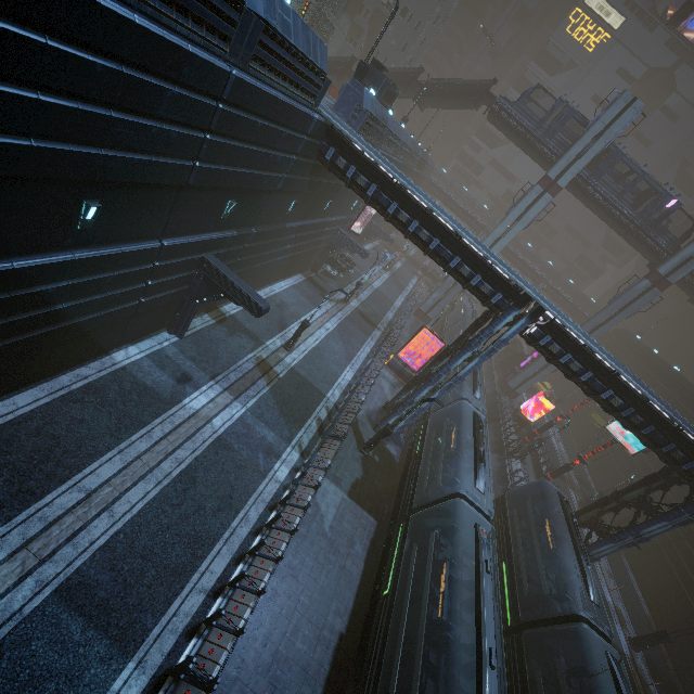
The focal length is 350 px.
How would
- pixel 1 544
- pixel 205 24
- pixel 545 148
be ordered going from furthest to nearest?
pixel 545 148
pixel 1 544
pixel 205 24

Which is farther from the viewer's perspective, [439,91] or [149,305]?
[439,91]

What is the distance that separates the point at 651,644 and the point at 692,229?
34.3 metres

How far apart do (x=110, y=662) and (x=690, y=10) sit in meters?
79.2

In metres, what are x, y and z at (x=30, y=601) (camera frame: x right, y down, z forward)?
(-8.14, 6.55, 8.94)

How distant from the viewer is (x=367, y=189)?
1695 cm

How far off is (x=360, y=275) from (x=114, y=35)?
1368 inches

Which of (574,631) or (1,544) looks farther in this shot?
(574,631)

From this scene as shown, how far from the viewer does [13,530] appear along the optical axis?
9.62m

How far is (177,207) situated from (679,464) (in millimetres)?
25321

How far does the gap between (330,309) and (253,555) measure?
68.0ft

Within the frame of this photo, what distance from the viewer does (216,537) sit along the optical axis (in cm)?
1255

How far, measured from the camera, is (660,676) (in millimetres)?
22594

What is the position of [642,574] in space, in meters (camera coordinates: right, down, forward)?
(25.31, 19.46, 29.72)

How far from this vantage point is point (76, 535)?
10359 millimetres

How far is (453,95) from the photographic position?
114ft

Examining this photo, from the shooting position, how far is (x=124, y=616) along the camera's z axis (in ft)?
32.0

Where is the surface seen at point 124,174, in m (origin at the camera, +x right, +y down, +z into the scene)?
(-5.85, -4.54, 9.11)

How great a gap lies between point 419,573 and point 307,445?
7.62 m

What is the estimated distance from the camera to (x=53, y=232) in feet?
29.2

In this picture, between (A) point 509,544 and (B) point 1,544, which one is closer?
(B) point 1,544

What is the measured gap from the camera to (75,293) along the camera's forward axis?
1068 centimetres

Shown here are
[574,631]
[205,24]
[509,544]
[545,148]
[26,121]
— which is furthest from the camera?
[545,148]
